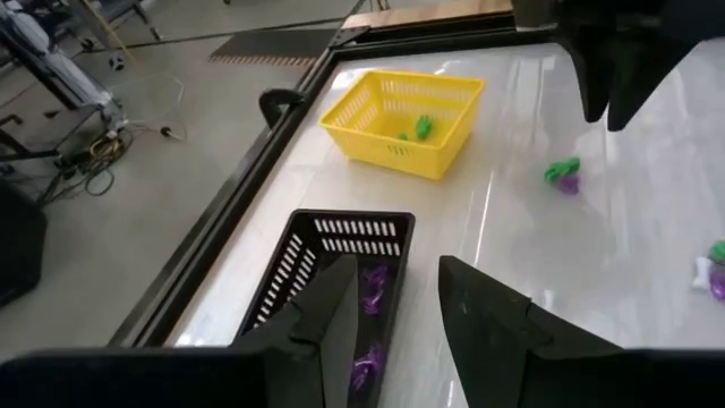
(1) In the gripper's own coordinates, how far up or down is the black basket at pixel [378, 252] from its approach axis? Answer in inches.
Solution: Down by 3.7 in.
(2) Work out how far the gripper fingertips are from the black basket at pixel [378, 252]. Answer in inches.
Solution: 8.5 in.
